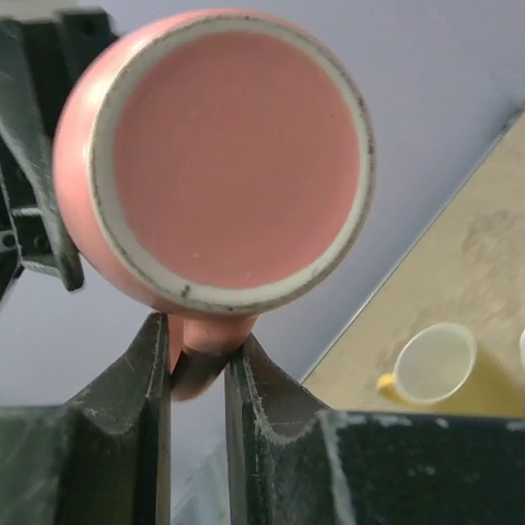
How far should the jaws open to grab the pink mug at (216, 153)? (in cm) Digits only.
6.5
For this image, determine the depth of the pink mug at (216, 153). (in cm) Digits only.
9.4
